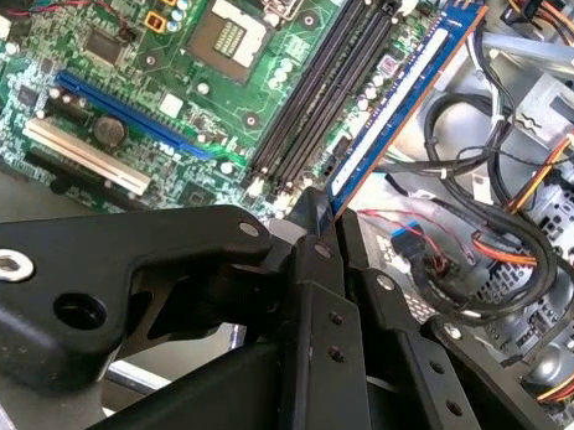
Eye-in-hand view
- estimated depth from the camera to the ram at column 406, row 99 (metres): 0.141
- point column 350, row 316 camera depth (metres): 0.094
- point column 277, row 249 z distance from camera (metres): 0.118
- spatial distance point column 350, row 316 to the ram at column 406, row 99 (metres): 0.074
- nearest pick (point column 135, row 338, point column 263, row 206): point column 135, row 338
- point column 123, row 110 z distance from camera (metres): 0.336
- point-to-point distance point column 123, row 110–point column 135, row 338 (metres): 0.273
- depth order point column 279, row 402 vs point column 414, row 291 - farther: point column 414, row 291
